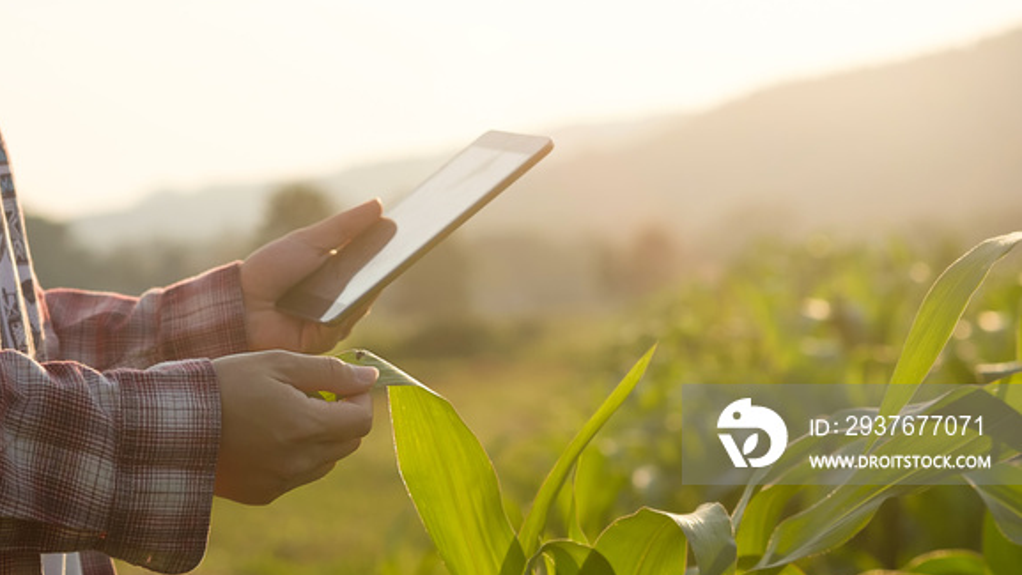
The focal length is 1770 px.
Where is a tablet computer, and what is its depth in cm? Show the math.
Pixel: (413, 227)
Edge pixels: (300, 315), (534, 135)
Apparent size = √((534 − 300)² + (315 − 135)²) = 295 px
Physical size ≈ 20.3 cm
Distance from the camera = focal length × physical size / apparent size = 1770 × 20.3 / 295 = 121.8 cm
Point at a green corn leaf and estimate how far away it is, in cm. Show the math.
Pixel: (574, 453)
Edge pixels: (523, 552), (652, 345)
Apparent size = √((652 − 523)² + (552 − 345)²) = 244 px
Physical size ≈ 13.7 cm
Distance from the camera = focal length × physical size / apparent size = 1770 × 13.7 / 244 = 99.4 cm
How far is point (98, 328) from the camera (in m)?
1.314
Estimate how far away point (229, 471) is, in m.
1.008
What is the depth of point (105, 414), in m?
0.975
